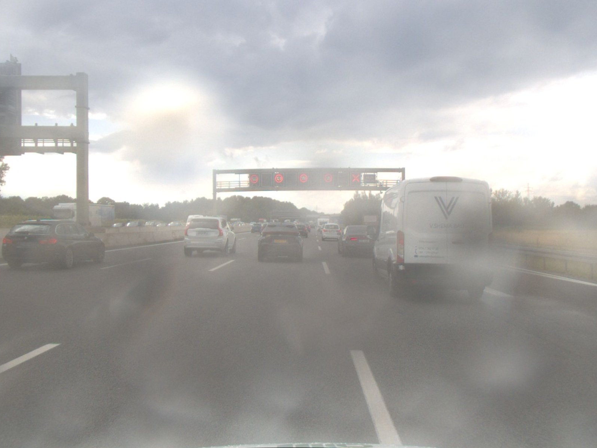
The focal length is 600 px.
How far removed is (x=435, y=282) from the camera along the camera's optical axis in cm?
1144

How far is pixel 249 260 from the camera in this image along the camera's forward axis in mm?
25637

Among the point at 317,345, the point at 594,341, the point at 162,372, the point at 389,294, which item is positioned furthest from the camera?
the point at 389,294

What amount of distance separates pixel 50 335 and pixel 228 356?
105 inches

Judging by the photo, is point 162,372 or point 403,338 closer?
point 162,372

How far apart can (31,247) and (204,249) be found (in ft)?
31.3

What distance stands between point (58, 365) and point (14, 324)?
9.95 ft

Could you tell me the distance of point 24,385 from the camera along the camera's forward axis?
5.80 meters

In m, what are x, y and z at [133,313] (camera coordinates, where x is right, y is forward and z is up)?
(-2.81, 10.23, -1.45)

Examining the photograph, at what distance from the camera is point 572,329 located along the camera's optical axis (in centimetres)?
892

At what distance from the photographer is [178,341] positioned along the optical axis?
785 cm

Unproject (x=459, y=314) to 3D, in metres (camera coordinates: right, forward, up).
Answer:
(2.95, 11.08, -1.57)

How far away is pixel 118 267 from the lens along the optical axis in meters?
20.7

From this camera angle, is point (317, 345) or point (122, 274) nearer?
point (317, 345)

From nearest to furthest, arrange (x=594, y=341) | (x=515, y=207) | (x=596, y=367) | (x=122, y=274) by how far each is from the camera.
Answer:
(x=596, y=367) < (x=594, y=341) < (x=515, y=207) < (x=122, y=274)

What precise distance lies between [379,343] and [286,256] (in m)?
15.0

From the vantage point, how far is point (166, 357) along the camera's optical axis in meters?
6.94

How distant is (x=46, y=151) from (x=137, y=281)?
82.4 feet

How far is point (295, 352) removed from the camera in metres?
7.26

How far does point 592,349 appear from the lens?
772cm

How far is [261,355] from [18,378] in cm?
262

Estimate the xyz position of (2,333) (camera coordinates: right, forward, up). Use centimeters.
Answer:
(-403, 819, -142)

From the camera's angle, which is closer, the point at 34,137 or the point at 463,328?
the point at 463,328
